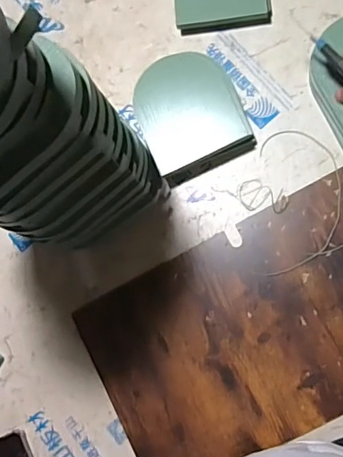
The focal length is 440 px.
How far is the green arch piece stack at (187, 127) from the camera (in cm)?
69.9
